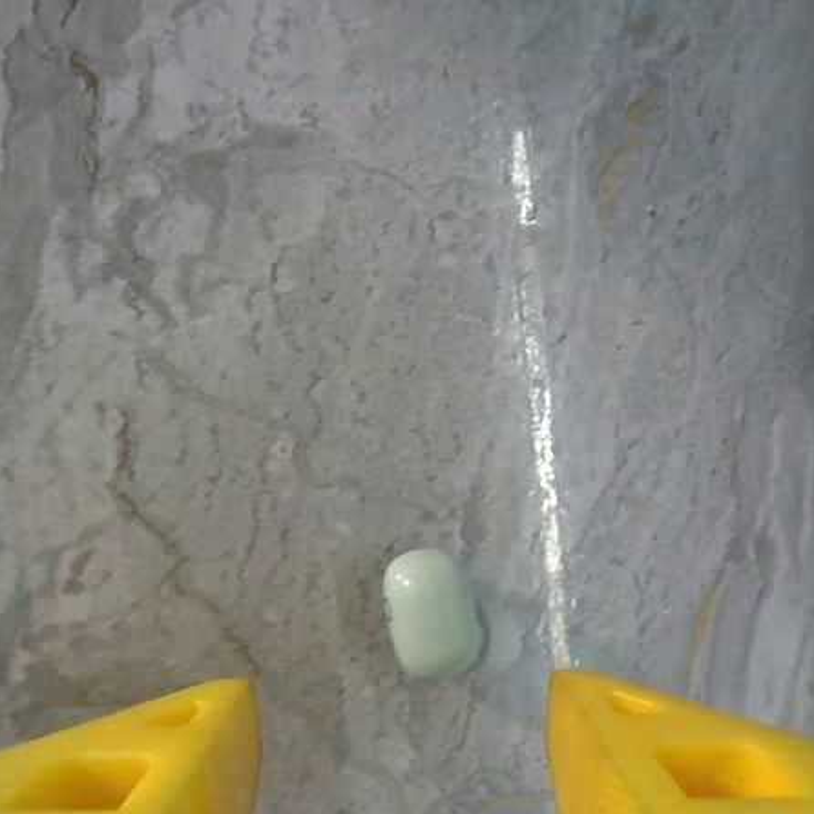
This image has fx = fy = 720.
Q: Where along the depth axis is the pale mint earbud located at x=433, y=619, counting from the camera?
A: 12 cm.
